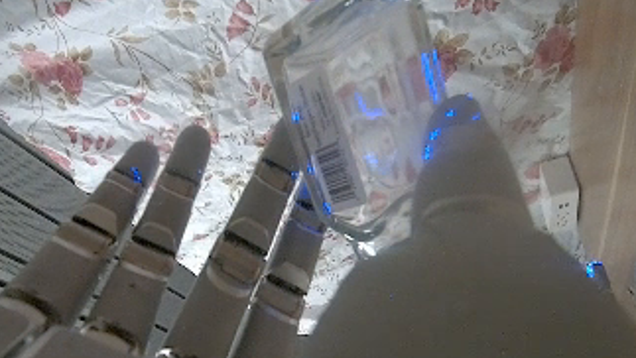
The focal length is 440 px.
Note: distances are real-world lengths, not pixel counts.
The segment joining the point at (x=227, y=130) and the point at (x=615, y=237) has a length of 585 millimetres.
In this image, the depth of the point at (x=591, y=160) is roughly 768 millimetres.
In camera coordinates, the point at (x=160, y=26) has a depth of 615 millimetres.
The z-distance from the camera to the point at (x=227, y=130) is 724 millimetres.
The scene depth at the point at (x=615, y=237) is 719 millimetres.
From the look of it, the point at (x=89, y=18) is 590 millimetres from the camera.
The point at (x=56, y=99) sits 670 millimetres from the camera.
The distance between the lens and the point at (x=524, y=36) is 682 millimetres.
